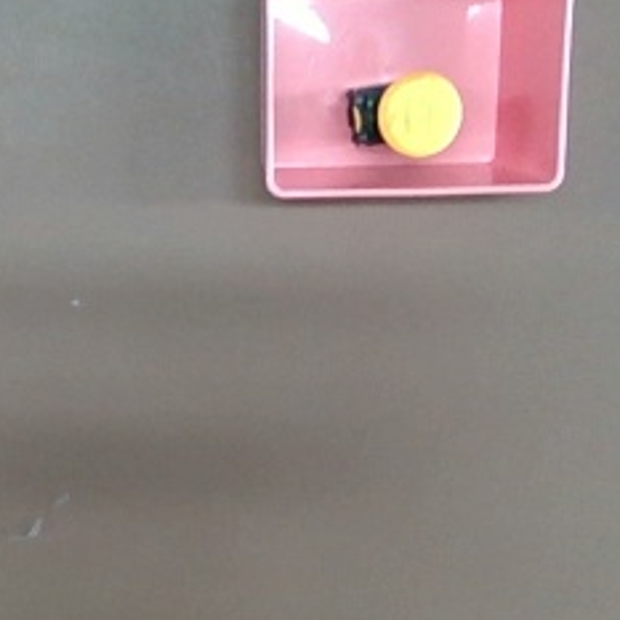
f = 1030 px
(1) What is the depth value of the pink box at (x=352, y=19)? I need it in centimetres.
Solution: 54.3 cm
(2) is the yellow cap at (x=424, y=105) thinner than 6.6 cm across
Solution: Yes
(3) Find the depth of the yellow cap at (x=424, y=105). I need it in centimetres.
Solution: 46.7 cm
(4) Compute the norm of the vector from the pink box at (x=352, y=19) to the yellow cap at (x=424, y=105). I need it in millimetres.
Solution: 99 mm
